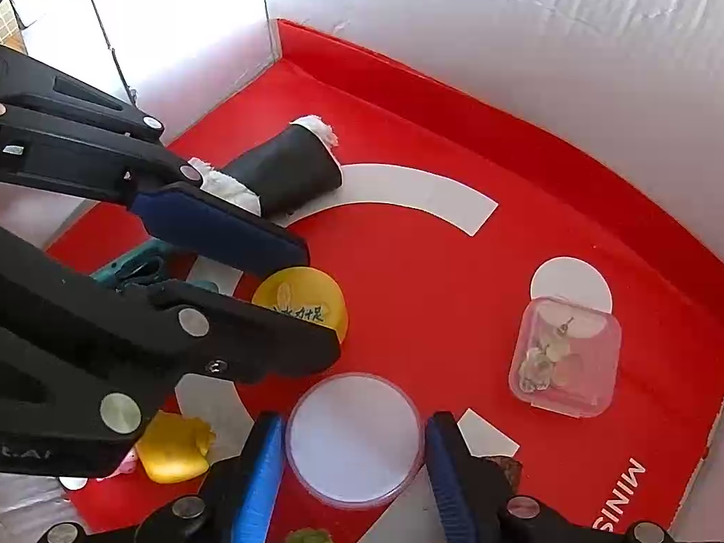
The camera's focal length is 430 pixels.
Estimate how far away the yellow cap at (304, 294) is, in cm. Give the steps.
True size ~ 2.8 cm
Opposite edges: (267, 278), (346, 313)
Apparent size = sqrt((346 - 267)**2 + (313 - 278)**2) = 86 px
Distance from the camera = focal length * true size / apparent size = 430 * 2.8 / 86 = 14.0 cm
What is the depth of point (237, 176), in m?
0.15
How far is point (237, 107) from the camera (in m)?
0.19
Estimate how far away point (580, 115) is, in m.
0.14
